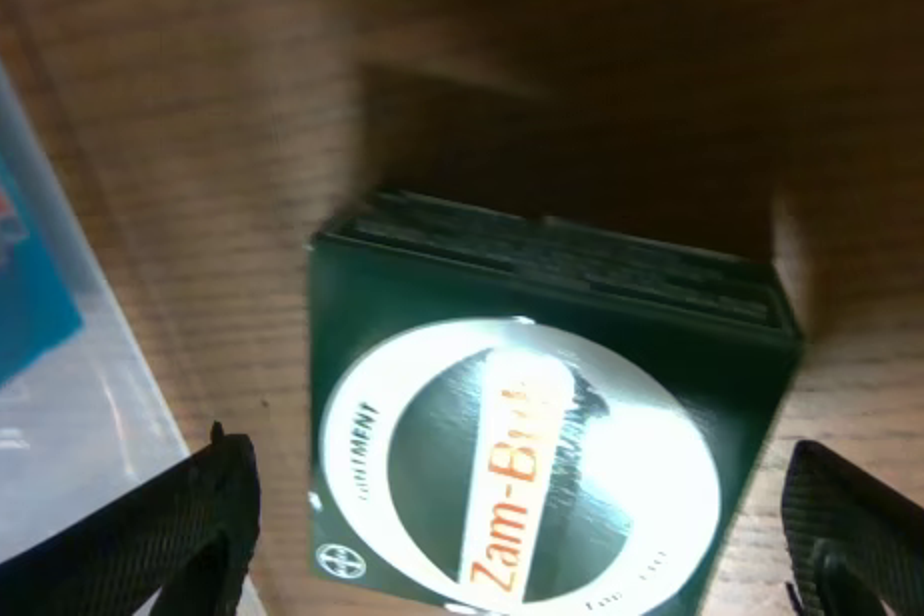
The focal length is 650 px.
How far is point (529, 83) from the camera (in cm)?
9.1
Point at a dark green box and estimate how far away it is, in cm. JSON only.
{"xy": [555, 357], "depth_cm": 8.0}
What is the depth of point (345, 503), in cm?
9.8
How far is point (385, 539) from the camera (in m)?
0.100
